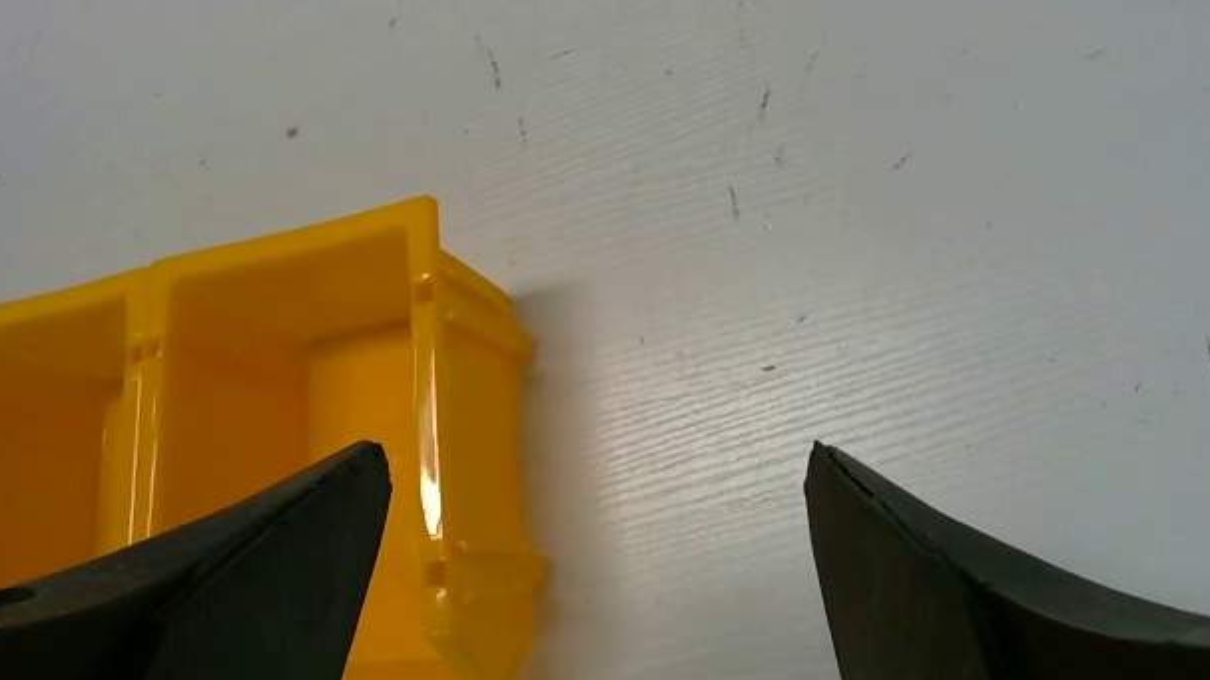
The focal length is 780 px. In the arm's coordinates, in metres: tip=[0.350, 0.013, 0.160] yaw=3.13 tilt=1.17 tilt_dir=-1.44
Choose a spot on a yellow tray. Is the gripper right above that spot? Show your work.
Yellow tray: at (160, 389)
Spot straight below the gripper: (734, 521)
Offset right in the image ≈ -0.190 m
Offset up in the image ≈ 0.043 m
Image right, in the arm's axes = (cos(yaw), sin(yaw)) = (cos(3.13), sin(3.13)) = (-1.000, 0.012)
Image up, in the arm's axes = (-sin(yaw), cos(yaw)) = (-0.012, -1.000)
Move = offset right * image right + offset up * image up = -0.190 * (-1.000, 0.012) + 0.043 * (-0.012, -1.000) = (0.189, -0.045) m
Goal = tip + move = (0.350, 0.013) + (0.189, -0.045) = (0.539, -0.032) m
Distance to move = sqrt(0.189^2 + (-0.045)^2) = 0.194 m
Lined up (within 0.02 m)? 0.194 >= 0.02, so no
